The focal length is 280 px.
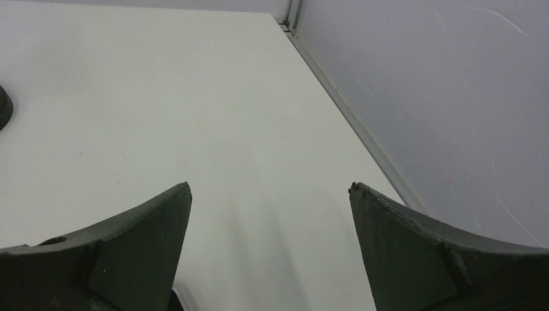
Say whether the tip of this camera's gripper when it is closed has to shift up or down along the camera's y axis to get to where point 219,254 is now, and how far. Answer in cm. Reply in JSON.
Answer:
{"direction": "down", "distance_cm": 6.2}

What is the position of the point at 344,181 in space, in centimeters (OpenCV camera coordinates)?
(7.8, 2.7, 30.5)

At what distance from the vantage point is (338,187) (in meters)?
0.30

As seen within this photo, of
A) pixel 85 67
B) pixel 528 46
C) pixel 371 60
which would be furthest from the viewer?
pixel 371 60

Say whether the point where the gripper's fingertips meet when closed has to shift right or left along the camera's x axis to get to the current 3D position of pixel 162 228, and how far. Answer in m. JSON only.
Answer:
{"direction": "left", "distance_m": 0.042}

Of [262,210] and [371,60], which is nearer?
[262,210]

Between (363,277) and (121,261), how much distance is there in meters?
0.21

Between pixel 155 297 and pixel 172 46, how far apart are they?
0.39 m

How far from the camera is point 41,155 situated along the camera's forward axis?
0.25 meters

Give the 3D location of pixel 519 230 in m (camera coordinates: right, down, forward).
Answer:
(0.233, 0.070, 0.262)

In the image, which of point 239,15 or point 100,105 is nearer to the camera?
point 100,105

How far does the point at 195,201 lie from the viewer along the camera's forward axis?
0.25 m

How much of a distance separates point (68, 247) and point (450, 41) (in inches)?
14.19

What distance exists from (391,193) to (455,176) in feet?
0.26

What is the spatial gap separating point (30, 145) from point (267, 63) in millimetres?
306

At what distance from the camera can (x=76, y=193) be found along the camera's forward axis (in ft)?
0.77

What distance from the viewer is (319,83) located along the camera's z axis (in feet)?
1.37

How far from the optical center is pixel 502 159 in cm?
26.7

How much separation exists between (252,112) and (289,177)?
0.10 m

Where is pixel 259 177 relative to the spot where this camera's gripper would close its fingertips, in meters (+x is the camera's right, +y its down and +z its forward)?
(-0.012, 0.005, 0.135)

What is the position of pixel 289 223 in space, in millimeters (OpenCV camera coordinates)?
(15, 62, 257)

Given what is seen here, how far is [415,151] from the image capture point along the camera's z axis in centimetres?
35.3

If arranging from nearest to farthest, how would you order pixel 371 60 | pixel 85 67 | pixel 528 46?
pixel 528 46, pixel 85 67, pixel 371 60

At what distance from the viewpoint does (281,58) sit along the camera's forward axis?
44.4 cm

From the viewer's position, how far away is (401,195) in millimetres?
321

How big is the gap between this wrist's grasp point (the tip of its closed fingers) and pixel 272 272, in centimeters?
10.7

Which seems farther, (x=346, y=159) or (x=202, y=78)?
(x=202, y=78)
